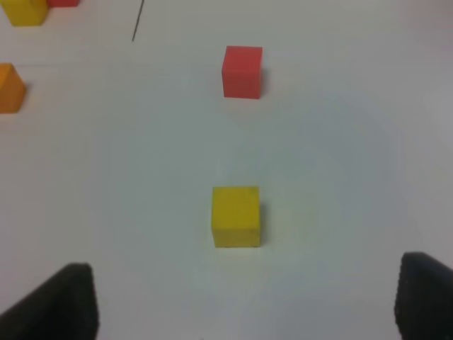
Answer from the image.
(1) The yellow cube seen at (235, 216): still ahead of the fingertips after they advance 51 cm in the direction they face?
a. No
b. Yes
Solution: a. No
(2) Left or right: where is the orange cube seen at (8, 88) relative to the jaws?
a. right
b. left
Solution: b. left
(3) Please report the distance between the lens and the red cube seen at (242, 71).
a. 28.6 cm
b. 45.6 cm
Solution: b. 45.6 cm
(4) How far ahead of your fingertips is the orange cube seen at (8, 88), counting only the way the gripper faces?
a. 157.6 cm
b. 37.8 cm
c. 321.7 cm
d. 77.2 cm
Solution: b. 37.8 cm
